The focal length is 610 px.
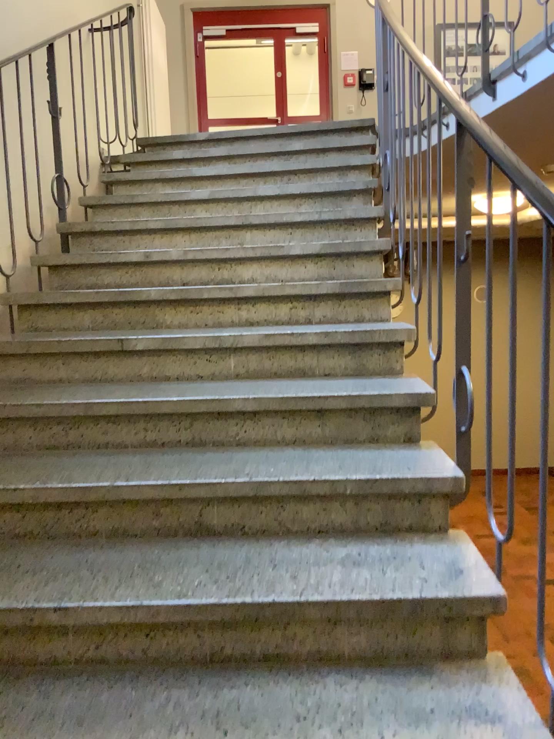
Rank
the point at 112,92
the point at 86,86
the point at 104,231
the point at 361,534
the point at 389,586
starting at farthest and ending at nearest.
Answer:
the point at 112,92 > the point at 86,86 > the point at 104,231 > the point at 361,534 > the point at 389,586

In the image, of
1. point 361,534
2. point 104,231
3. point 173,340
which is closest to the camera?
point 361,534

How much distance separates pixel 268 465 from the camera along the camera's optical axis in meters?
1.70

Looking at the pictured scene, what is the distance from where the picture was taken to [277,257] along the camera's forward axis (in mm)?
2695

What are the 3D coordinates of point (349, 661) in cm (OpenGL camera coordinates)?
(16, -66, -135)

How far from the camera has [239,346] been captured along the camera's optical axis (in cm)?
220

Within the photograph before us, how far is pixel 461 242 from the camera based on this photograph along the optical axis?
1591mm

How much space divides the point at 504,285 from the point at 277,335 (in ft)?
3.15

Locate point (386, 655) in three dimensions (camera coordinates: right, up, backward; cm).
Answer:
(24, -65, -135)

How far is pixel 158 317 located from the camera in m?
2.47

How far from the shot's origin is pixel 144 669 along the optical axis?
4.45 ft

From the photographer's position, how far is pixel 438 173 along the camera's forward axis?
1.80 meters

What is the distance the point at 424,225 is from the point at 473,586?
113 centimetres

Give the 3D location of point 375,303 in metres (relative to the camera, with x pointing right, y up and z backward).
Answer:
(0.38, 0.23, -2.38)

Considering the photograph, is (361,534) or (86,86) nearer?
(361,534)

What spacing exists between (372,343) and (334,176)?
1.61m

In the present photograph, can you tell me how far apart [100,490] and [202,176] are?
2434 mm

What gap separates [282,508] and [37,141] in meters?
2.17

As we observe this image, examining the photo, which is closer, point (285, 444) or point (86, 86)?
point (285, 444)

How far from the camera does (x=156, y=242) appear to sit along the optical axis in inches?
113

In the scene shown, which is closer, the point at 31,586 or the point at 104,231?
the point at 31,586

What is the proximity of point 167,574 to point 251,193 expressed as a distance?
93.5 inches

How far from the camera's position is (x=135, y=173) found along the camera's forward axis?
3.71 meters
